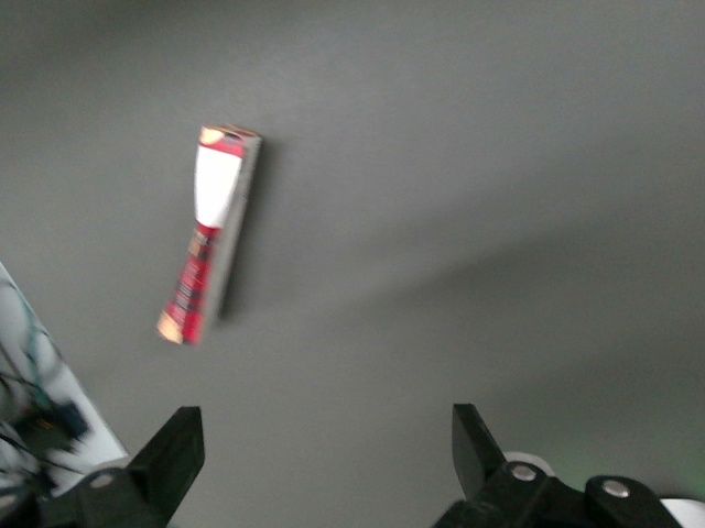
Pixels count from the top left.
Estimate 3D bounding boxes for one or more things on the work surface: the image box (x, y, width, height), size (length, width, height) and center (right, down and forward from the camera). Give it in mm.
1. red and white box: [156, 124, 106, 220]; [248, 51, 75]; [-158, -31, 480] mm

